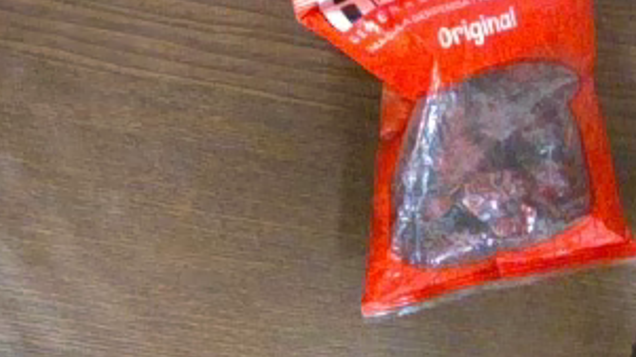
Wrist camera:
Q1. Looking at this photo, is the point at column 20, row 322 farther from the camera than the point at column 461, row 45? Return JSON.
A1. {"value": true}

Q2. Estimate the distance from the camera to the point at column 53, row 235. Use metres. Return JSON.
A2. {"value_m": 0.298}

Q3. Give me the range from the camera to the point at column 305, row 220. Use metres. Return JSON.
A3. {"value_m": 0.293}

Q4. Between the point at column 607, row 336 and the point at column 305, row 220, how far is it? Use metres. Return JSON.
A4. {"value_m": 0.137}

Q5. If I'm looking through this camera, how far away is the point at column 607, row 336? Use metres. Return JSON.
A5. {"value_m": 0.298}

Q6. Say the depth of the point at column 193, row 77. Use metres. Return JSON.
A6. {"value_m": 0.282}

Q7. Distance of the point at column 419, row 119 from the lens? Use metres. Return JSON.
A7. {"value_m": 0.231}

